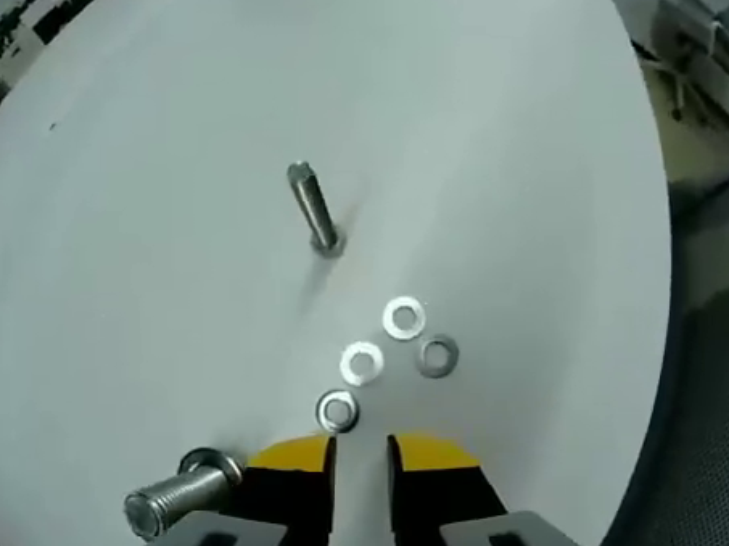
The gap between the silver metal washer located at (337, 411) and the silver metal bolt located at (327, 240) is 65mm.
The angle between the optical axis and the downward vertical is 18°.
